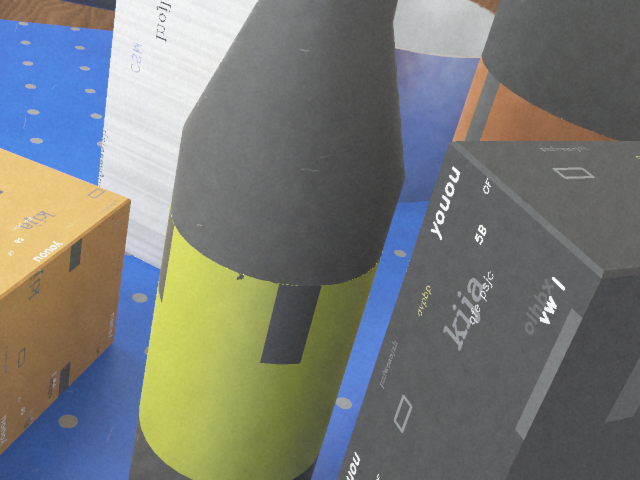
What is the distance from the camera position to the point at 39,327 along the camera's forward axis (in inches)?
11.20

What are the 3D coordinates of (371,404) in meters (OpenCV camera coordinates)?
(0.011, 0.035, 0.183)

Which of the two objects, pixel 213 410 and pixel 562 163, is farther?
pixel 213 410

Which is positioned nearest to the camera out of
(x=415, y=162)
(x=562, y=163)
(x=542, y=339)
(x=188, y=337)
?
(x=542, y=339)

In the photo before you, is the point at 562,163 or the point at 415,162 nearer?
the point at 562,163

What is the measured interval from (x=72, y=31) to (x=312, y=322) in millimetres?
482

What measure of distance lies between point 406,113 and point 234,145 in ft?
0.96

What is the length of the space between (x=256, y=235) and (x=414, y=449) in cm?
6.6

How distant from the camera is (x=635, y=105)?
0.23 meters

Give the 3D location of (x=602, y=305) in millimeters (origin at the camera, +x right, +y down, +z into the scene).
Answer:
(42, 10, 128)

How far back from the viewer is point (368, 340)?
1.292ft

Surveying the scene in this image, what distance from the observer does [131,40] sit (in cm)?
35.9

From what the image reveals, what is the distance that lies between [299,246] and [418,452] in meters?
0.06

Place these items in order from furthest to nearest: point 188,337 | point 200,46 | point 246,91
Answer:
point 200,46 > point 188,337 > point 246,91

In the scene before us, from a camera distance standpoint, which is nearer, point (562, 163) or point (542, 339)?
point (542, 339)

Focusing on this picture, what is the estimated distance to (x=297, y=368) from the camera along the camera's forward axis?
0.23 metres

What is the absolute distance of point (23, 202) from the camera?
0.30m

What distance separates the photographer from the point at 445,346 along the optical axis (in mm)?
159

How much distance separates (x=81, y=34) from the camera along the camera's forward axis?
0.63 metres

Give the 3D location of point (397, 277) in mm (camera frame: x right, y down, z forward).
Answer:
(40, 20, 445)

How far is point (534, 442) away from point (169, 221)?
4.80 inches

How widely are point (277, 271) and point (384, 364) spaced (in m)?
0.04

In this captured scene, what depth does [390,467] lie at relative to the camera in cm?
17.8
